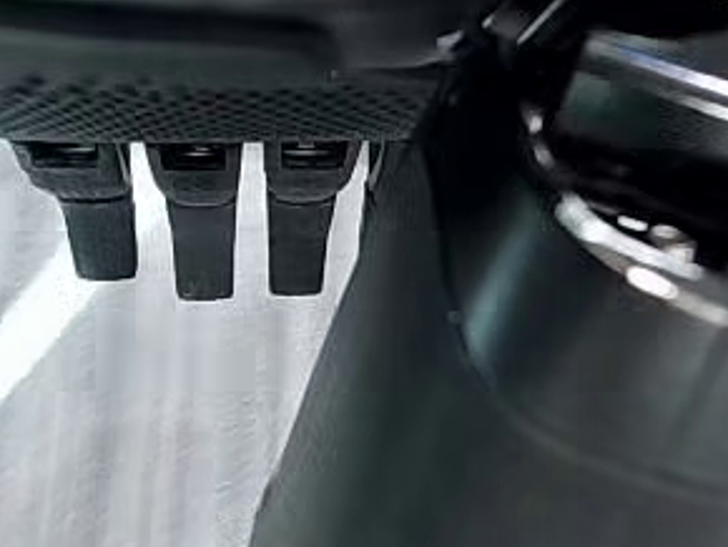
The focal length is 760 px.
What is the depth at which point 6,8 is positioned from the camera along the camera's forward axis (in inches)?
2.31

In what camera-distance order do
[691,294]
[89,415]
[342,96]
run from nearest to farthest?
[691,294]
[342,96]
[89,415]

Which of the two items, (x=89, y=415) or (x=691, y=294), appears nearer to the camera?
(x=691, y=294)

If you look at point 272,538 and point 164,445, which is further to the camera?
point 164,445

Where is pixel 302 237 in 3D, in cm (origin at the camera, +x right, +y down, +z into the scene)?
(-1.2, -0.7, 15.1)

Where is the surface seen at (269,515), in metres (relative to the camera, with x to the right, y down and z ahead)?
(-0.013, 0.033, 0.106)

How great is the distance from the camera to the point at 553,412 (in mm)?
68

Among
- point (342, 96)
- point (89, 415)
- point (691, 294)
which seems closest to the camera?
point (691, 294)

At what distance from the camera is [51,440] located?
0.57m

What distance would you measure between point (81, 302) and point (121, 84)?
56.9 cm

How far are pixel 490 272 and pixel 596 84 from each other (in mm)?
18

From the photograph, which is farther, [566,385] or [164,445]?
[164,445]

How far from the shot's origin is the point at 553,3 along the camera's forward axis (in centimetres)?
6.3

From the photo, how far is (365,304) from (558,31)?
3.3cm

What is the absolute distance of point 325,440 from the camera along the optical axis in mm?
90

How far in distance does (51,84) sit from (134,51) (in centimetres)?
1.6

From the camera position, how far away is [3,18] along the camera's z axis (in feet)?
0.20

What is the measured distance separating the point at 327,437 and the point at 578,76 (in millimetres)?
49

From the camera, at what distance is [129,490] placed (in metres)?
0.58

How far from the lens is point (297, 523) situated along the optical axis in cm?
9.6

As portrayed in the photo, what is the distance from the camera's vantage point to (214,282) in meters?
0.16

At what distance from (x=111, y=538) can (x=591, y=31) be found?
23.34 inches

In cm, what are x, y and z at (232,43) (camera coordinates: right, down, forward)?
(-1.1, -1.9, 6.2)
